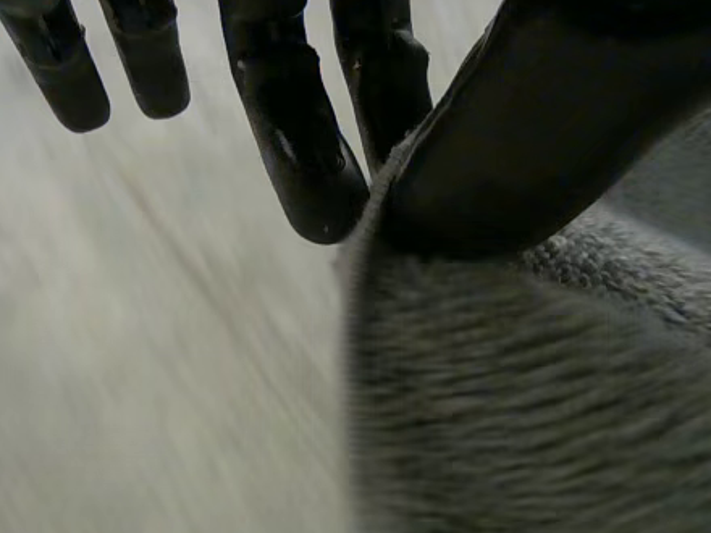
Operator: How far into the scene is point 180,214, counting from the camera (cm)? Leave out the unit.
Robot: 57.9
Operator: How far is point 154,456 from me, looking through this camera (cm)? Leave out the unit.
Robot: 51.6
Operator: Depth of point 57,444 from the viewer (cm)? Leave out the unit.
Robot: 51.5
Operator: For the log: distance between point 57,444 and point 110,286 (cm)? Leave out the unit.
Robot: 14.1
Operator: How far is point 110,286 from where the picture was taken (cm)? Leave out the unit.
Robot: 55.9
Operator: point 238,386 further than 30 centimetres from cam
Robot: yep
